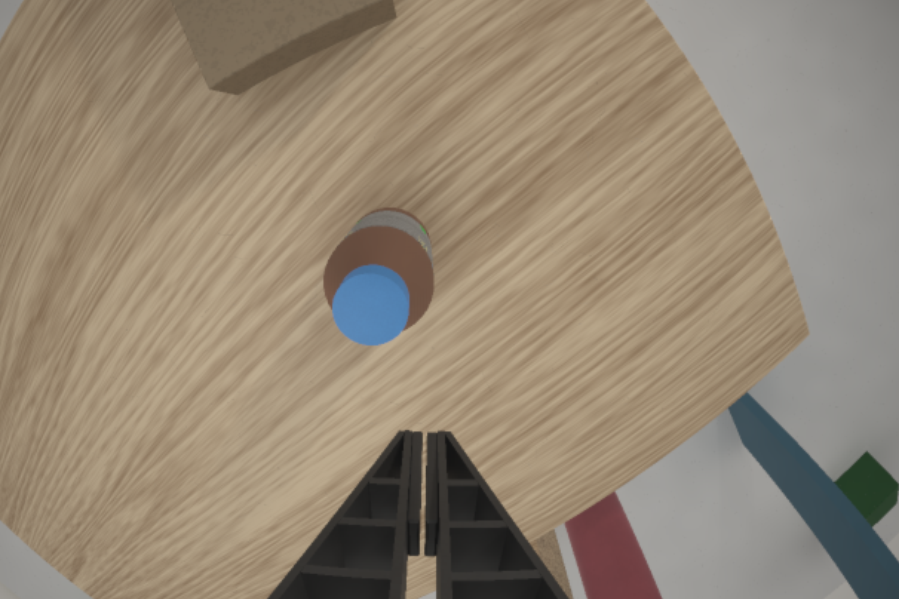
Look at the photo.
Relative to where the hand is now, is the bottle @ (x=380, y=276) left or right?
Easy: left.
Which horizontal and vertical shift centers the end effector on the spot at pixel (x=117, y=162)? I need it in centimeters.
Approximately 21.2 cm to the left and 6.9 cm up.
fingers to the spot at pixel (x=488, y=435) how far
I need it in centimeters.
Roughly 24.0 cm.
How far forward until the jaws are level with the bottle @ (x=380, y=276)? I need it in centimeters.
Still 8.2 cm.
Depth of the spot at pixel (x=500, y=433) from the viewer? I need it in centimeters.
33.0 cm.
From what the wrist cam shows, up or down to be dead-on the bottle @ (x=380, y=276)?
Shift up.
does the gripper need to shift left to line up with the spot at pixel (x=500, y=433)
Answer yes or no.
No
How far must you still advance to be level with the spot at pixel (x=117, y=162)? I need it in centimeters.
Roughly 19.0 cm ahead of the tips.
